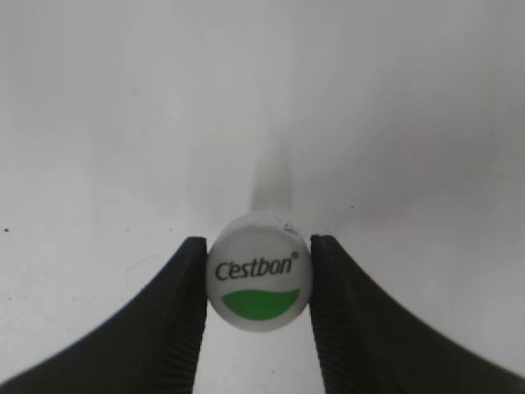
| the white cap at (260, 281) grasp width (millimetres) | 28 |
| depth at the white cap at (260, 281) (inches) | 4.3 |
